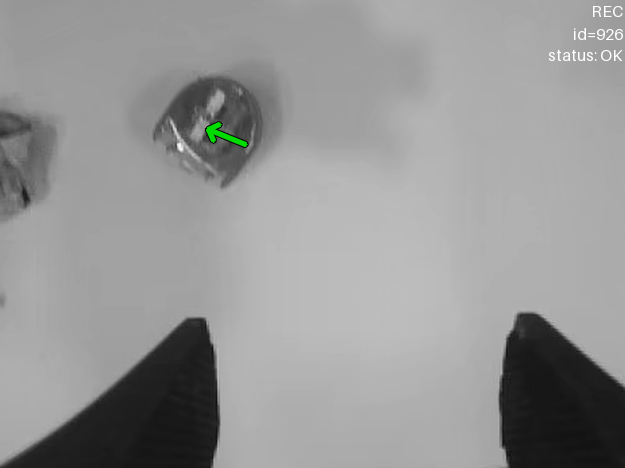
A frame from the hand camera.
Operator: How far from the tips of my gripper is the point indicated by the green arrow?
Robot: 16.2 centimetres.
